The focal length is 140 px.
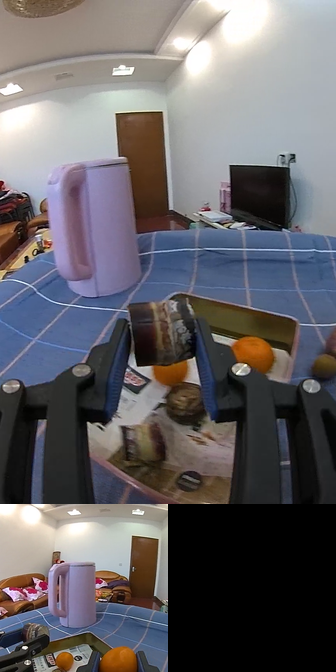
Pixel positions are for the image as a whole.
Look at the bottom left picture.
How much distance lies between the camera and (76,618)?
0.436 metres

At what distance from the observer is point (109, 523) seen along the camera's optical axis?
162.49 inches

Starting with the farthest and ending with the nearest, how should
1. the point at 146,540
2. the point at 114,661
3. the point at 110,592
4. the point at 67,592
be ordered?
the point at 146,540, the point at 110,592, the point at 67,592, the point at 114,661

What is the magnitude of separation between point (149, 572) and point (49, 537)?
3457mm

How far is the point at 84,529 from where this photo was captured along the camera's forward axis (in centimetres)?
436.7

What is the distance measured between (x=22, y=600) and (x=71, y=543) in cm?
299.7

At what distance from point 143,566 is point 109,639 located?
4136 mm

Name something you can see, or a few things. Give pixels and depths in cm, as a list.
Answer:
- round orange fruit (117,667): 8.6 cm

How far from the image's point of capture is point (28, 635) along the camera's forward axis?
0.526ft

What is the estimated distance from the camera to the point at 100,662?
9.8cm

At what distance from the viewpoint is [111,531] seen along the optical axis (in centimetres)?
413.8

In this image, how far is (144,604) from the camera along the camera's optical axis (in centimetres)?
334.6

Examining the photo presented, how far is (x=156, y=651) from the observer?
27.0 centimetres

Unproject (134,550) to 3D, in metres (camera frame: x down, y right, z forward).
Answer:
(-1.248, 1.508, 4.011)

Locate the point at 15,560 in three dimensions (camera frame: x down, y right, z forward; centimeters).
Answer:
(-74.9, -167.2, 297.3)

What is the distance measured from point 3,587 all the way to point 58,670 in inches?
99.88

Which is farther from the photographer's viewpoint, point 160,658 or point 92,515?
point 92,515

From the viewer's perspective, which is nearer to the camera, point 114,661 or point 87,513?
point 114,661
